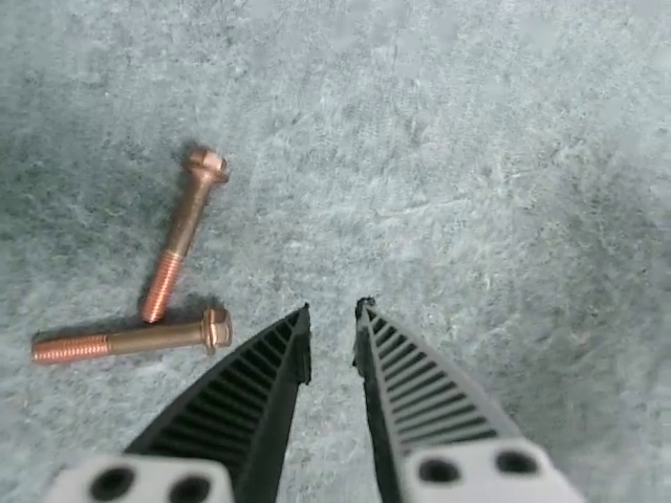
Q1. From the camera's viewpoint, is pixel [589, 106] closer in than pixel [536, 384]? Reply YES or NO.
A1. NO.

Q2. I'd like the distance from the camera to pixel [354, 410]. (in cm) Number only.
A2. 20.8

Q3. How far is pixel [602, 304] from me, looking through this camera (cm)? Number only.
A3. 24.0

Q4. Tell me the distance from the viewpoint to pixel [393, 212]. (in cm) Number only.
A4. 22.8

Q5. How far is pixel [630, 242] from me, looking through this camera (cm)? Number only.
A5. 25.0

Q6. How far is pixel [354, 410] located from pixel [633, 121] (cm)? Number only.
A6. 22.2

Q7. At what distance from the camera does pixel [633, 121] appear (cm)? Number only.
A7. 26.7

